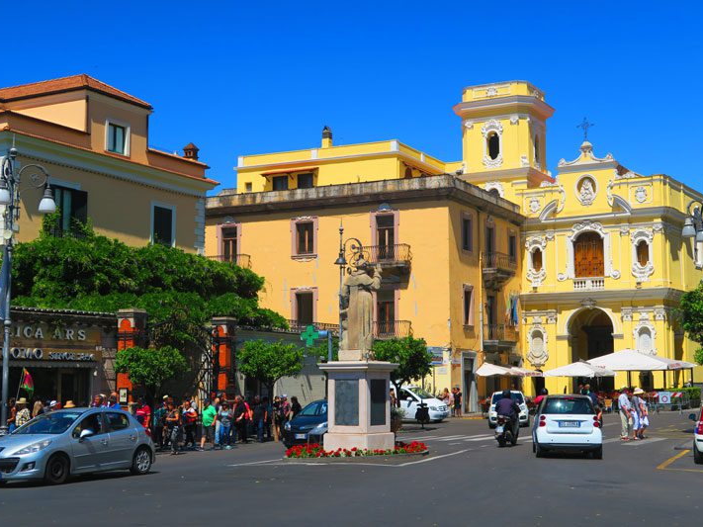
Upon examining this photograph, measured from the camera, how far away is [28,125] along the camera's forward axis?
112ft

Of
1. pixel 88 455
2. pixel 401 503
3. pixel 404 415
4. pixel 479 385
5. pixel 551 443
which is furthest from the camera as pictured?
pixel 479 385

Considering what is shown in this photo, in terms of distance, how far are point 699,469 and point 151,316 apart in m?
17.5

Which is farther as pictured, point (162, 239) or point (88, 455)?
point (162, 239)

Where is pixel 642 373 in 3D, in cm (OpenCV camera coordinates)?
(1613, 609, 5818)

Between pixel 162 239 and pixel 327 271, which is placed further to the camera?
pixel 327 271

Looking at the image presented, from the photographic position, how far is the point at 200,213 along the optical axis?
41.5 m

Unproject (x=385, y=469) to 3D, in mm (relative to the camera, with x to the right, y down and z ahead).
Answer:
(670, 4104, 20840)

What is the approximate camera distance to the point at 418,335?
52180 mm

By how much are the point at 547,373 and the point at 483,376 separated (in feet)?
13.1

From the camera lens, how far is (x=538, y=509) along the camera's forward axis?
1465cm

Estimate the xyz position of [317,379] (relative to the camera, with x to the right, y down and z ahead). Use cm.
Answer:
(-140, 481, 4336)

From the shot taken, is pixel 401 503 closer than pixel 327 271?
Yes

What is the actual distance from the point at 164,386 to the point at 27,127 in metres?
9.65

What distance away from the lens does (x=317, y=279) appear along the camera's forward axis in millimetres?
54543

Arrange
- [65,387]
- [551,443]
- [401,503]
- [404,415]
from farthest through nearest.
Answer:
[404,415] > [65,387] > [551,443] > [401,503]

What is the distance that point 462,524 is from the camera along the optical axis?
13.0 metres

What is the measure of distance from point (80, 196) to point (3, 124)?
3.64 m

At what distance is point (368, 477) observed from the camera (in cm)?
1919

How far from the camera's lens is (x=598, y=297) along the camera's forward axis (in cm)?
6040

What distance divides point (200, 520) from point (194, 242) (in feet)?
92.8

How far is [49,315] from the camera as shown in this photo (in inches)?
1120

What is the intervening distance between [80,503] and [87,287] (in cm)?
1998
